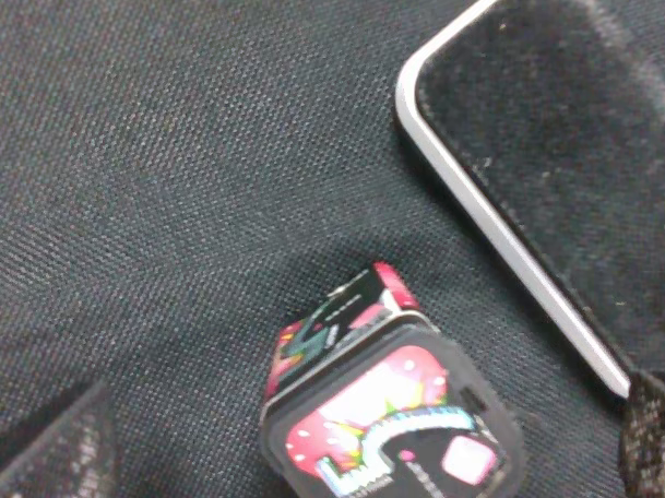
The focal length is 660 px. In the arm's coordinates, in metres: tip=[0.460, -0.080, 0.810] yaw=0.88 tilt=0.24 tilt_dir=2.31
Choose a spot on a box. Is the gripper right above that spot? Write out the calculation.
Box: at (388, 423)
Spot straight below the gripper: (369, 413)
Error right in the picture ~ 0.003 m
Error up in the picture ~ -0.002 m
Picture right, in the arm's axes = (cos(yaw), sin(yaw)) = (cos(0.88), sin(0.88)) = (0.637, 0.771)
Picture up, in the arm's axes = (-sin(yaw), cos(yaw)) = (-0.771, 0.637)
Move = error right * picture right + error up * picture up = 0.003 * (0.637, 0.771) + (-0.002) * (-0.771, 0.637) = (0.003, 0.001) m
Goal = tip + move = (0.460, -0.080) + (0.003, 0.001) = (0.463, -0.079) m
Distance to move = sqrt(0.003**2 + 0.001**2) = 0.003 m
Lined up (within 0.02 m)? 0.003 < 0.02, so yes
